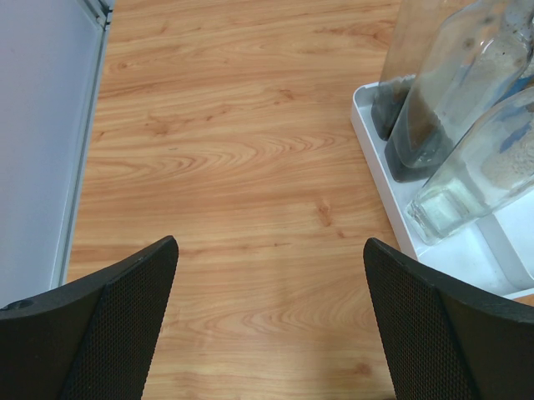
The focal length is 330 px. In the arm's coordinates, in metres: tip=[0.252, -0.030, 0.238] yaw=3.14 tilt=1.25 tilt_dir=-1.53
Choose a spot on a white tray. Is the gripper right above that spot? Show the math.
White tray: at (488, 256)
Spot straight below the gripper: (298, 297)
Offset right in the picture ≈ 0.206 m
Offset up in the picture ≈ 0.040 m
Picture right, in the arm's axes = (cos(yaw), sin(yaw)) = (cos(3.14), sin(3.14)) = (-1.000, 0.002)
Picture up, in the arm's axes = (-sin(yaw), cos(yaw)) = (-0.002, -1.000)
Move = offset right × picture right + offset up × picture up = 0.206 × (-1.000, 0.002) + 0.040 × (-0.002, -1.000) = (-0.206, -0.040) m
New position = tip + move = (0.252, -0.030) + (-0.206, -0.040) = (0.046, -0.070) m
Length of the move = √((-0.206)² + (-0.040)²) = 0.210 m
Lined up (within 0.02 m)? 0.210 ≥ 0.02, so no
